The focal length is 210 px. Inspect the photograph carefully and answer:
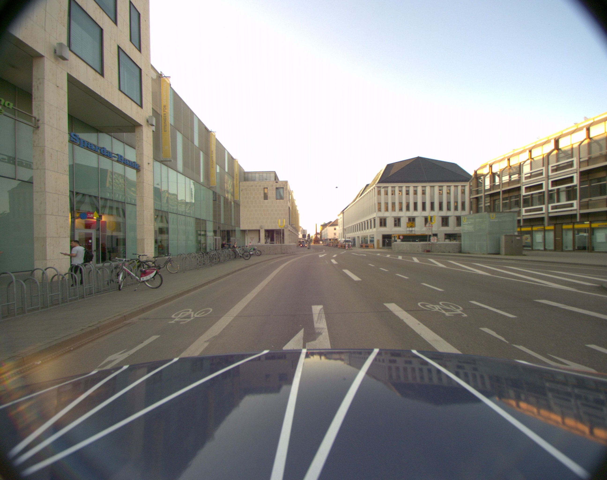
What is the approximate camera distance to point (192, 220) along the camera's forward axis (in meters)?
25.4

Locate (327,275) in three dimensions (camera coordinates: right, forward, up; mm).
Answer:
(1051, 9799, -1525)

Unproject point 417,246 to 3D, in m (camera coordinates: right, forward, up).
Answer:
(13.34, 25.23, -0.53)

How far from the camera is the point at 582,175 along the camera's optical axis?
2101 centimetres

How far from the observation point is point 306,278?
30.1 feet

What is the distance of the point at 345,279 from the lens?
864cm

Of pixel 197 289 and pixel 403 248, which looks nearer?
pixel 197 289

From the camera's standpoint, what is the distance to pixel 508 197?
28732mm

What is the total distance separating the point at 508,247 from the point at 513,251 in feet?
1.99

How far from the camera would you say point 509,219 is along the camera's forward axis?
20321 millimetres

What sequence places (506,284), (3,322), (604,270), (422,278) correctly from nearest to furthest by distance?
1. (3,322)
2. (506,284)
3. (422,278)
4. (604,270)

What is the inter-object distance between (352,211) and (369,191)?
19059mm

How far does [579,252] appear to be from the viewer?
2149 cm

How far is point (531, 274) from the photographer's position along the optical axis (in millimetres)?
8995

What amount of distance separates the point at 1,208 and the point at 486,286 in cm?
1991

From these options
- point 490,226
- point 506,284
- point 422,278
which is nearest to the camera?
point 506,284

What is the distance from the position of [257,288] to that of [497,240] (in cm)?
2384

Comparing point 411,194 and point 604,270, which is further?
point 411,194

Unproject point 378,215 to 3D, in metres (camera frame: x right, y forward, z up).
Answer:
(14.98, 43.45, 5.53)

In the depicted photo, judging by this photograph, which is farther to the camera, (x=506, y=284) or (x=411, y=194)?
(x=411, y=194)

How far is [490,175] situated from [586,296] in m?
34.0

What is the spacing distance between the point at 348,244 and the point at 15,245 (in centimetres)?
4367

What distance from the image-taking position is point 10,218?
9923mm
